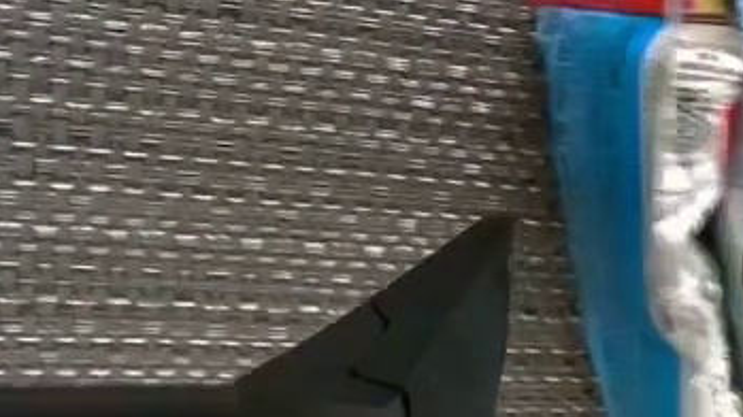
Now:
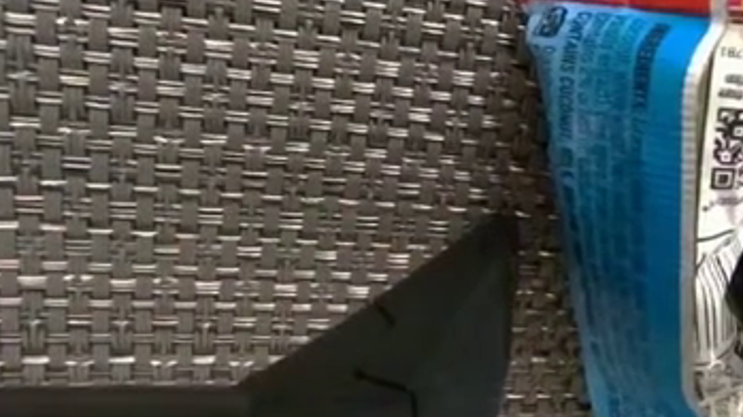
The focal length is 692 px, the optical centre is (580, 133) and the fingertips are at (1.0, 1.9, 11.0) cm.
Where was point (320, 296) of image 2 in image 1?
[342, 255]
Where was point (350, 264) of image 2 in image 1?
[367, 227]
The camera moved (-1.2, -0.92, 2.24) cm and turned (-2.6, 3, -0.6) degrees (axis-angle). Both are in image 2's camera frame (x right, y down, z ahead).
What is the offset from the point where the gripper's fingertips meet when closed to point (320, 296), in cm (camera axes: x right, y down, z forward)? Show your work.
Same point in image 1: (342, 255)
Lens distortion: small
Without the rotation = (342, 255) rotated by (2.6, -3, 0.6) degrees = (301, 222)
Shift in y = 222 - 296 = -74 px
Pixels from centre = 222 - 133 = 89 px
Depth = (focal length * move down - pixels from centre * move ahead) / shift = (692 * (-0.92) - 89 * 2.24) / (-74) = (-636.64 - 199.36) / (-74) = -836 / (-74) = 11.3 cm
Right of the camera = (x - centre x) * depth / focal length = (320 - 580) * 11.3 / 692 = -4.2 cm
Down from the camera = (y - centre y) * depth / focal length = (296 - 133) * 11.3 / 692 = 2.7 cm
Offset = (right, down, depth) - fingertips = (-4.2, 2.7, 11.3) - (1.0, 1.9, 11.0) = (-5.2, 0.8, 0.3) cm
Between the fingers? no
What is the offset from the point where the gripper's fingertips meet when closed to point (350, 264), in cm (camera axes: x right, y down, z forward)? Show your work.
Same point in image 1: (367, 227)
Lens distortion: small
Without the rotation = (367, 227) rotated by (2.6, -3, 0.6) degrees = (327, 194)
Shift in y = 194 - 264 = -70 px
Pixels from centre = 194 - 133 = 61 px
Depth = (focal length * move down - pixels from centre * move ahead) / shift = (692 * (-0.92) - 61 * 2.24) / (-70) = (-636.64 - 136.64) / (-70) = -773.28 / (-70) = 11.0 cm
Right of the camera = (x - centre x) * depth / focal length = (350 - 580) * 11.0 / 692 = -3.7 cm
Down from the camera = (y - centre y) * depth / focal length = (264 - 133) * 11.0 / 692 = 2.1 cm
Offset = (right, down, depth) - fingertips = (-3.7, 2.1, 11.0) - (1.0, 1.9, 11.0) = (-4.7, 0.2, 0.0) cm
Between the fingers? maybe
